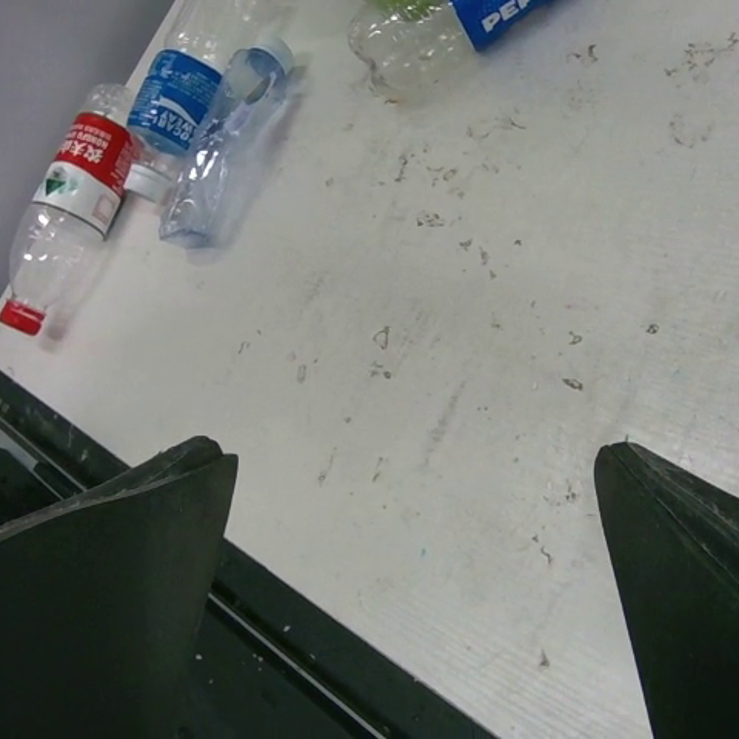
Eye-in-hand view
Reading this photo left to right like a line of text, which comes first, the blue label seen at (177, 88) or the red cap seen at (19, 316)?
Answer:
the red cap
Put a dot at the midpoint of the blue label seen at (177, 88) and the red cap seen at (19, 316): is the red cap seen at (19, 316) to the dot's right or left?
Answer:
left
